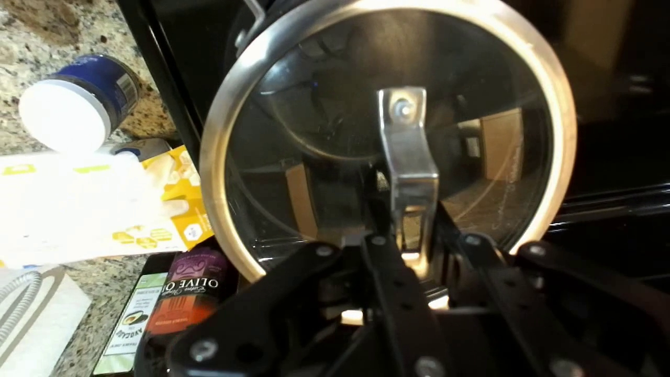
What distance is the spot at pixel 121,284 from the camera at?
roughly 22.5 inches
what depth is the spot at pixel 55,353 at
roughly 21.4 inches
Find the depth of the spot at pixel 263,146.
roughly 7.4 inches
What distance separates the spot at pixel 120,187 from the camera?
roughly 15.6 inches
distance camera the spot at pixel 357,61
roughly 6.7 inches
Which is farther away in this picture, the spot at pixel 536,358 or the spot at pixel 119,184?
the spot at pixel 119,184
